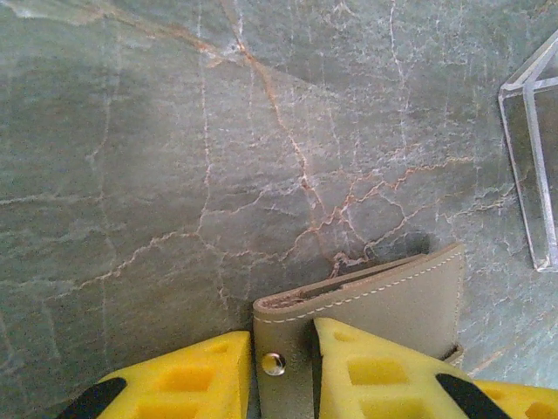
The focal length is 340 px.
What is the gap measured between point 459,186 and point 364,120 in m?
0.055

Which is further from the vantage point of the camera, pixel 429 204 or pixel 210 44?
pixel 429 204

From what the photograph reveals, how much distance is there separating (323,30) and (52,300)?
8.7cm

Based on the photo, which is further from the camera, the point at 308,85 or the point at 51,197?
the point at 308,85

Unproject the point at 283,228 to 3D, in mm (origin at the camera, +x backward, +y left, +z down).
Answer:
(-93, -2, 5)

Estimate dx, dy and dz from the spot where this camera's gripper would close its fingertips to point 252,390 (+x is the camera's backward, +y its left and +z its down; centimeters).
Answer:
(-0.5, 0.8, 1.7)

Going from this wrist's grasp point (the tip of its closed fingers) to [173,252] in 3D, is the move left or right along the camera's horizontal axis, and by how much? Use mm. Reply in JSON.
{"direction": "left", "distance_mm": 25}

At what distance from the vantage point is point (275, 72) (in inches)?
3.22

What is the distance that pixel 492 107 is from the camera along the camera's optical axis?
12.7 centimetres

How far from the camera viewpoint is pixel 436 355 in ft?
0.405

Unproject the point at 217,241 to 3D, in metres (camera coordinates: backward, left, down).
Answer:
(-0.084, 0.014, 0.008)

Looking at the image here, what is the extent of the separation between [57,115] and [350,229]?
79 mm

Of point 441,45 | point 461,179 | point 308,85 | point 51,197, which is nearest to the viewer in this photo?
point 51,197

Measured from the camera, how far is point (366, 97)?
9.7 centimetres

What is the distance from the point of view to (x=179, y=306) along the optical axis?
0.083 m

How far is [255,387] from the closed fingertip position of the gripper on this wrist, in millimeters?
18

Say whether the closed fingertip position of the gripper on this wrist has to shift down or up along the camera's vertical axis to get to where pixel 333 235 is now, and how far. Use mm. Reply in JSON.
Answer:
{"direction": "up", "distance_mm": 27}

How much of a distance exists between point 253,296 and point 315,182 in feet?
0.115

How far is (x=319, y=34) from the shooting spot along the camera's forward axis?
8.5 centimetres

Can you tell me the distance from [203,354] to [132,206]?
3.5cm

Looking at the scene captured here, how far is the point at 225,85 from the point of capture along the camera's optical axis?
7.7 cm

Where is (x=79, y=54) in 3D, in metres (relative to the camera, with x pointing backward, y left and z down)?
(-0.062, 0.036, -0.029)

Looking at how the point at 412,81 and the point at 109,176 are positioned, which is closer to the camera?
the point at 109,176

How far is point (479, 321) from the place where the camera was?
159mm

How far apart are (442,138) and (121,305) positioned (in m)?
0.110

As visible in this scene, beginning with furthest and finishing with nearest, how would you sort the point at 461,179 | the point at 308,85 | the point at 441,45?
the point at 461,179 > the point at 441,45 > the point at 308,85

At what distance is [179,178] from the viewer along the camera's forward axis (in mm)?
76
